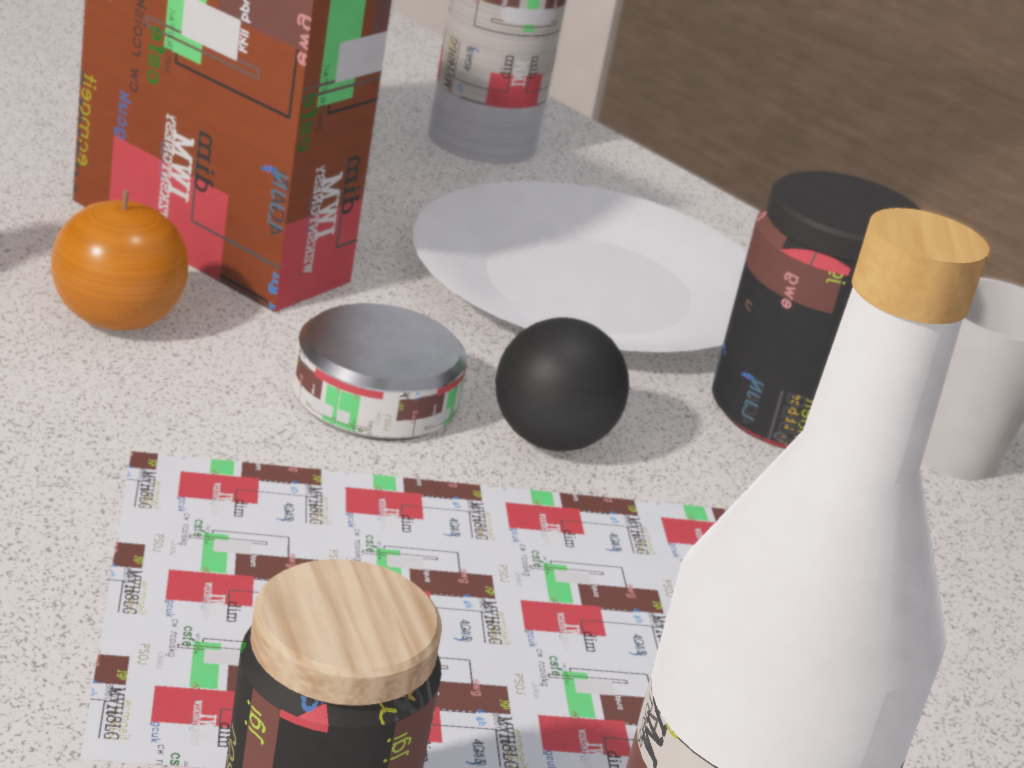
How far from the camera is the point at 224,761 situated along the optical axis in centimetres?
68.4

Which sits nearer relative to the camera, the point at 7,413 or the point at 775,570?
the point at 775,570

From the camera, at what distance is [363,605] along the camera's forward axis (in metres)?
0.60

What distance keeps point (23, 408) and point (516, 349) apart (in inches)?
9.31

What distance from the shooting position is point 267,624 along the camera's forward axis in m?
0.58

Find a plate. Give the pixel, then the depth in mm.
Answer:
(584,261), 1106 mm

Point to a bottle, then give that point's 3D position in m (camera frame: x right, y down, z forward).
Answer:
(827, 545), at (0.082, 0.042, 0.474)

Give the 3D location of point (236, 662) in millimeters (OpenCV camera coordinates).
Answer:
(-110, 112, 734)

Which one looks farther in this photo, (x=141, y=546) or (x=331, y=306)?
(x=331, y=306)

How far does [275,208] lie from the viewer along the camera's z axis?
965 millimetres

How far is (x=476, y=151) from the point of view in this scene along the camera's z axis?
1.22 metres

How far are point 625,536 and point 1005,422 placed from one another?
0.22m

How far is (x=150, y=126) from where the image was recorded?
3.295 ft

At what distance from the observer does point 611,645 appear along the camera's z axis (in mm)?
787

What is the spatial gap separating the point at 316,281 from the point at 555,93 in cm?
115.0

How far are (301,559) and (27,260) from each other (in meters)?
0.29

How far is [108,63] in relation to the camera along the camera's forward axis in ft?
3.31

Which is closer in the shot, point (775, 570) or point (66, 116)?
point (775, 570)

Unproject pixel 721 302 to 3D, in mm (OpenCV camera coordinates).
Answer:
(123, -48, 1075)
